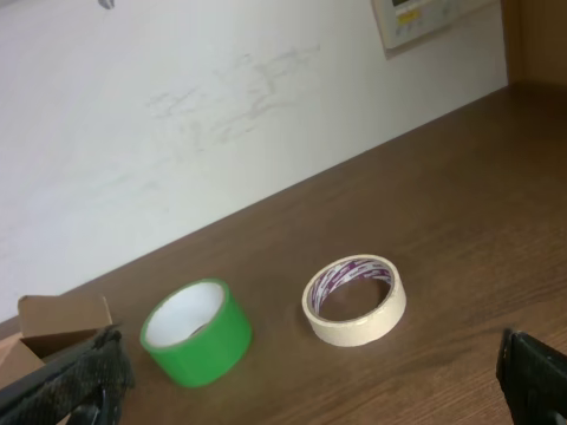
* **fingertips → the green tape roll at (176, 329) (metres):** 0.337
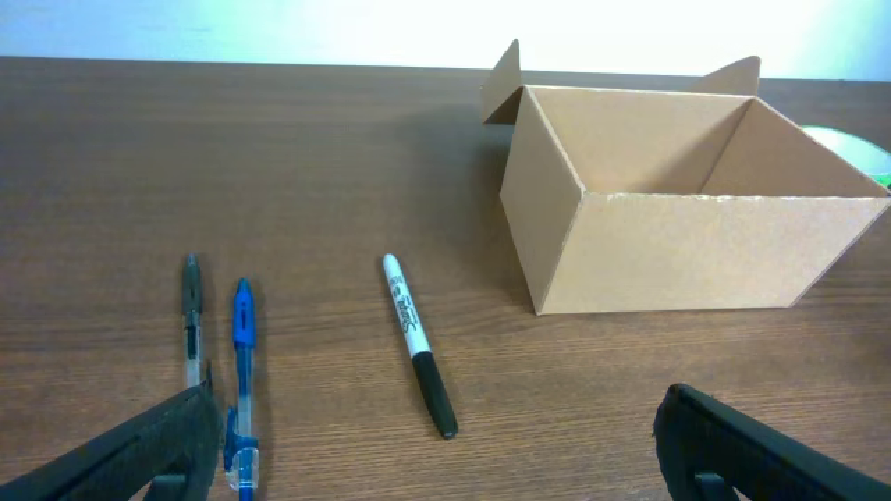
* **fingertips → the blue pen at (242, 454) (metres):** 0.162
